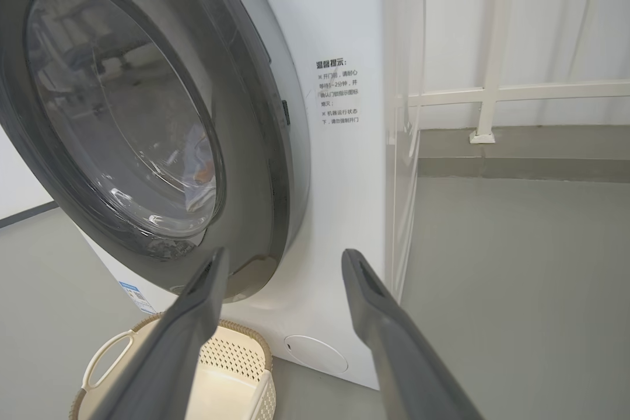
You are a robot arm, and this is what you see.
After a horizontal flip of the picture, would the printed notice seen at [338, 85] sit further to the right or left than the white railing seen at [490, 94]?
Right.
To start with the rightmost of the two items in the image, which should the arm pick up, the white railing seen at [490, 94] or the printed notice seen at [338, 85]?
The white railing.
